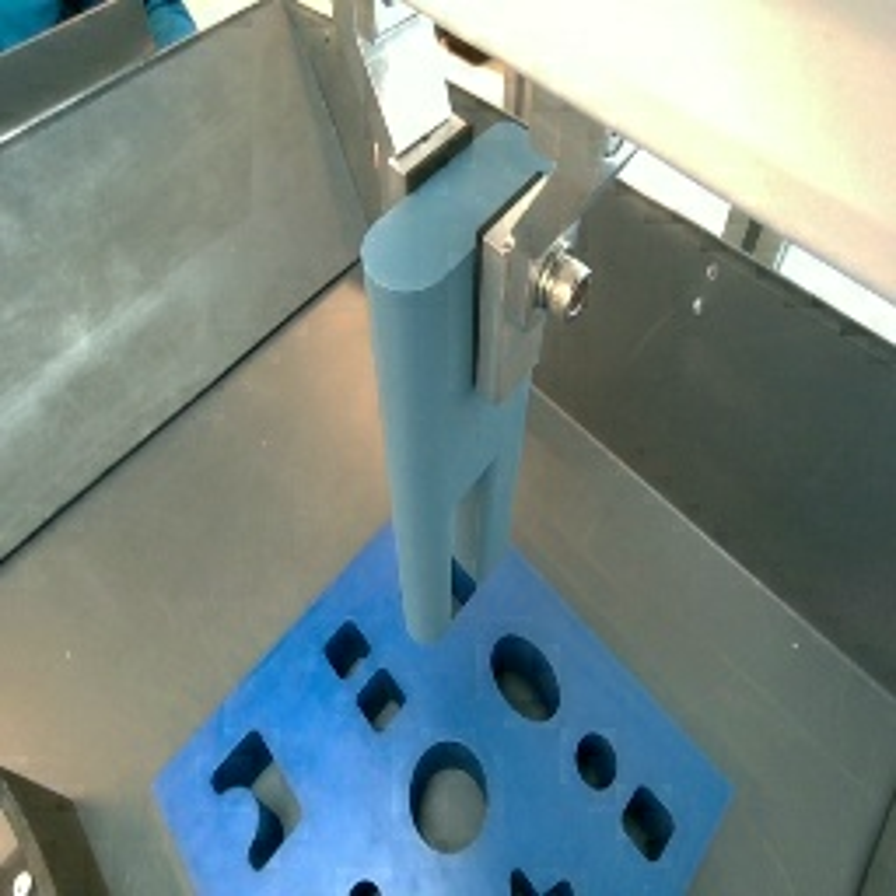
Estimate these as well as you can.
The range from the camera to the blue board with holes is 30.5 centimetres.
